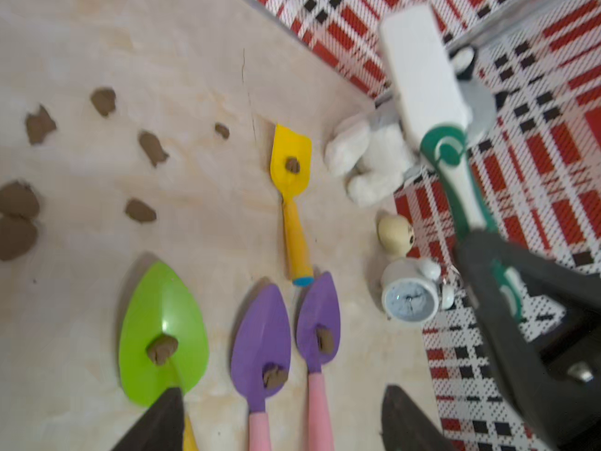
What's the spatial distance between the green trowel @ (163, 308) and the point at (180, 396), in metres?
0.179 m
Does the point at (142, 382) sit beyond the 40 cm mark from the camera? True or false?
false
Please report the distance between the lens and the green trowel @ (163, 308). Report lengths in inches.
9.9 in
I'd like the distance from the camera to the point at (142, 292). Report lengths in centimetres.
23.9 cm
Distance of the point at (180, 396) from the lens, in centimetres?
9.1 cm
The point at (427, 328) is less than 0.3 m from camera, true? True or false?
false
